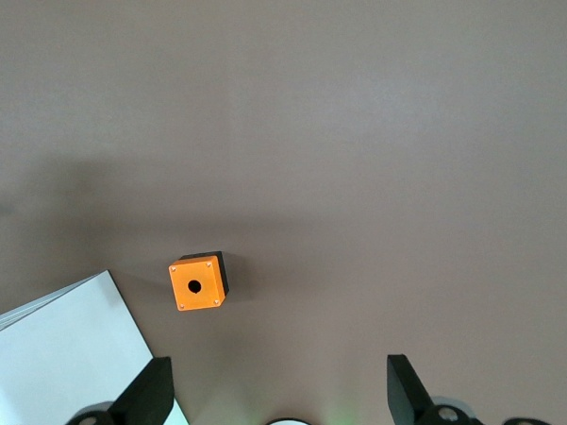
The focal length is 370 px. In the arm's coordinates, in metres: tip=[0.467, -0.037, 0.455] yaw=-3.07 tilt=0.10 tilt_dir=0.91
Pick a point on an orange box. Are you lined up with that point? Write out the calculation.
Orange box: at (198, 274)
Going straight down, the gripper lands at: (313, 211)
Error right in the picture ≈ -0.182 m
Error up in the picture ≈ -0.091 m
Picture right, in the arm's axes = (cos(yaw), sin(yaw)) = (cos(-3.07), sin(-3.07)) = (-0.997, -0.072)
Picture up, in the arm's axes = (-sin(yaw), cos(yaw)) = (0.072, -0.997)
Move = error right × picture right + error up × picture up = -0.182 × (-0.997, -0.072) + (-0.091) × (0.072, -0.997) = (0.175, 0.104) m
Target = tip + move = (0.467, -0.037) + (0.175, 0.104) = (0.642, 0.067) m
Length of the move = √(0.175² + 0.104²) = 0.204 m
Lined up (within 0.02 m)? 0.204 ≥ 0.02, so no
